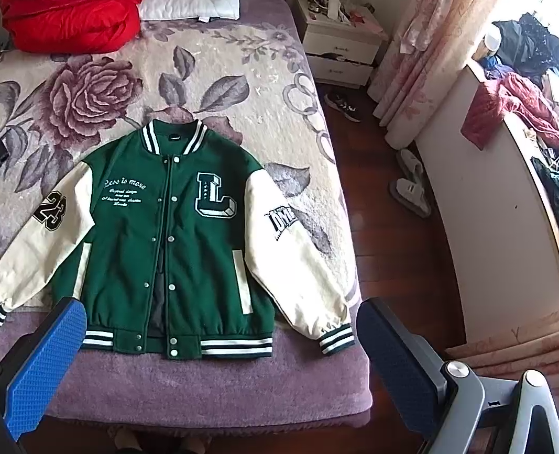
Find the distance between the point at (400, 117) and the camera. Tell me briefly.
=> Close to 1.75m.
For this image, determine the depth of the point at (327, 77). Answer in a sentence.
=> The point at (327, 77) sits about 1.90m away.
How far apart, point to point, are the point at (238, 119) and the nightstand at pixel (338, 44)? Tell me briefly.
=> Approximately 1.03m.
